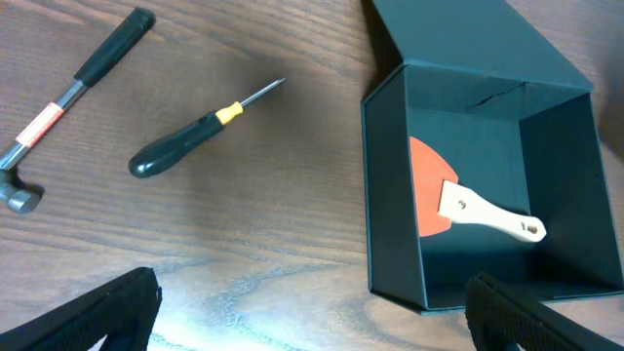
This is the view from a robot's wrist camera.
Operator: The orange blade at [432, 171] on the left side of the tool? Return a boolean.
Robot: False
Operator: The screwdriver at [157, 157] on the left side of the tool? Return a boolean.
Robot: True
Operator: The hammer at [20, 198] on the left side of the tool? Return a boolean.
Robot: True
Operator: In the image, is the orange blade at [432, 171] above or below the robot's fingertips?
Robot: Above
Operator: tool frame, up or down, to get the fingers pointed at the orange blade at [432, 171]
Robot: Down
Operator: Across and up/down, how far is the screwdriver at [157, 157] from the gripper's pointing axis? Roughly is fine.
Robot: Left: 12cm, down: 2cm
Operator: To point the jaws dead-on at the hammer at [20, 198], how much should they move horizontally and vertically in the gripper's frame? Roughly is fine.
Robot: Left: 20cm, down: 4cm
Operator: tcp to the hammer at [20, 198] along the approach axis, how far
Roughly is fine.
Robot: 12cm
